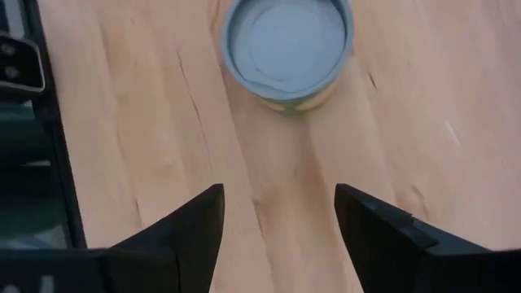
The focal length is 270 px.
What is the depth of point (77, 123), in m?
0.22
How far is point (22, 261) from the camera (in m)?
0.04
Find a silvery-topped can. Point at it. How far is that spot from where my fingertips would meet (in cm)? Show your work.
Where the fingertips would meet: at (283, 193), depth ≈ 10.9 cm
Silvery-topped can: at (286, 41), depth ≈ 12.8 cm
Ahead = object depth - fingertip depth = 12.8 - 10.9 = 1.9 cm
Right of the fingertips ≈ 0.4 cm
Down from the fingertips ≈ -7.0 cm
Distance = sqrt(ahead^2 + right^2 + down^2) = sqrt(1.9^2 + 0.4^2 + (-7.0)^2) = 7.3 cm
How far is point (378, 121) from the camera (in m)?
0.17
